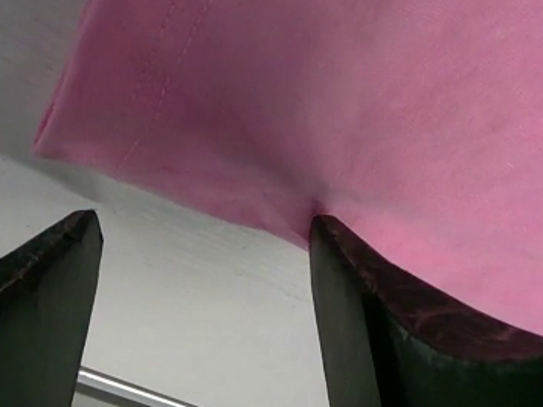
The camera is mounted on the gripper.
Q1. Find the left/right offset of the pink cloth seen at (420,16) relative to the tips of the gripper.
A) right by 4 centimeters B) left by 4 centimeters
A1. A) right by 4 centimeters

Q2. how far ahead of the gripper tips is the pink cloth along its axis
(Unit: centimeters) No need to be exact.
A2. 1 centimeter.

